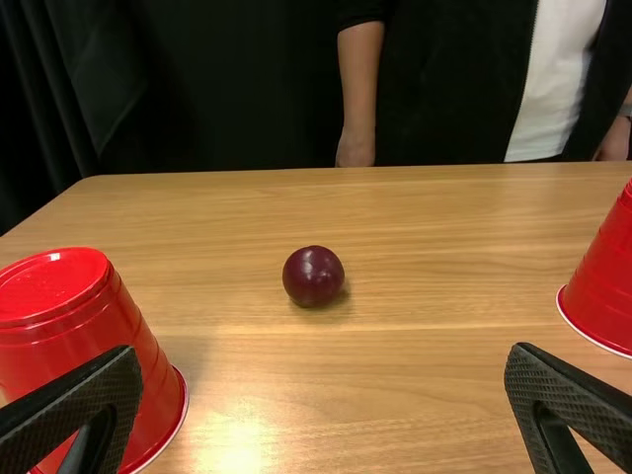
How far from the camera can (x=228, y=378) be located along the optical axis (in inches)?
10.77

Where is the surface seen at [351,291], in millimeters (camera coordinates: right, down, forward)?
(29, 51, 351)

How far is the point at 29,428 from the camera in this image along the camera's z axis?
0.188 ft

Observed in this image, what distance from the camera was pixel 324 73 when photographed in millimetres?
644

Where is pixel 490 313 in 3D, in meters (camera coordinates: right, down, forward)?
(0.143, 0.065, 0.321)

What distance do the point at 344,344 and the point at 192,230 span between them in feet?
0.822

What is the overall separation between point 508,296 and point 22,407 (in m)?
0.352

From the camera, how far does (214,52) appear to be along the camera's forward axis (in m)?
0.616

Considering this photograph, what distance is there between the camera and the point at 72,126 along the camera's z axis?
0.640 meters

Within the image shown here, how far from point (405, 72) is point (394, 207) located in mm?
251

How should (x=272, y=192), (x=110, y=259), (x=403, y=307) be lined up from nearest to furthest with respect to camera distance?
(x=403, y=307) → (x=110, y=259) → (x=272, y=192)

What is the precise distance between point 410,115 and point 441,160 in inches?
3.81

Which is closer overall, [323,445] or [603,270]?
[323,445]

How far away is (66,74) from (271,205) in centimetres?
42.3

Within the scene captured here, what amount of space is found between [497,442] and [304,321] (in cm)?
16.0

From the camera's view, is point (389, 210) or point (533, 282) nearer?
point (533, 282)

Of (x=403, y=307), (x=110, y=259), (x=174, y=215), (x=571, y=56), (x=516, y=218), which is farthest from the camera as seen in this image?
(x=571, y=56)

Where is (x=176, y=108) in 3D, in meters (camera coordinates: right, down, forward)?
(-0.242, -0.215, 0.650)

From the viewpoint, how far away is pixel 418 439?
0.756 feet

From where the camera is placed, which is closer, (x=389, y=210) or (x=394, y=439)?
(x=394, y=439)

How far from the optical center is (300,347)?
297 millimetres

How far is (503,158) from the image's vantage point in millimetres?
658

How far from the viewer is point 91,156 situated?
0.669 m
